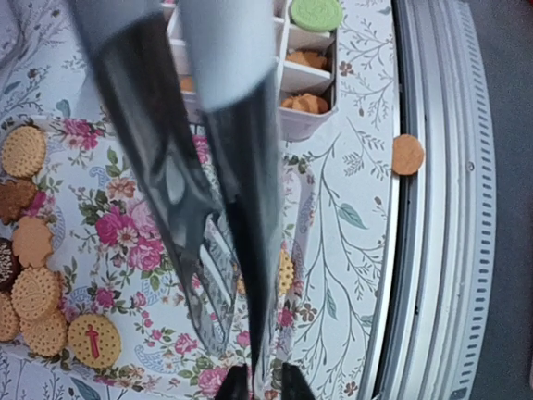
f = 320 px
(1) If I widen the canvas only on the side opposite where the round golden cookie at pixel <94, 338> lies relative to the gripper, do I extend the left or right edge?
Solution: right
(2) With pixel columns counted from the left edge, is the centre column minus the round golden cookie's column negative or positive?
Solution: positive
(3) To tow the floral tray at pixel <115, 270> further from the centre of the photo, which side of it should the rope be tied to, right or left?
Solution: left
